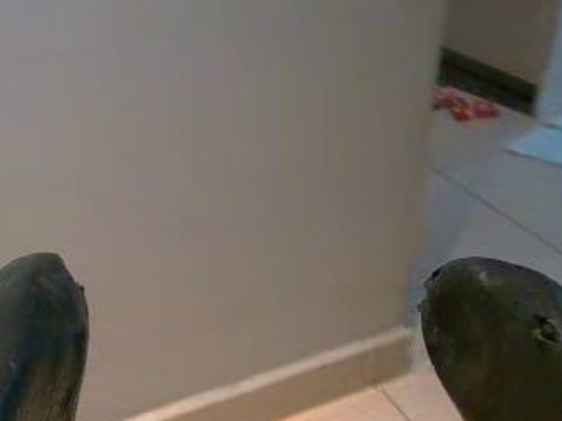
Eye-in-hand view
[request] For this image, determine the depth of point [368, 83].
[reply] roughly 33.0 inches
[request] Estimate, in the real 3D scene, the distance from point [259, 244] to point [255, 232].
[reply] roughly 0.7 inches
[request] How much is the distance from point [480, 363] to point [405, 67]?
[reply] roughly 31.2 inches
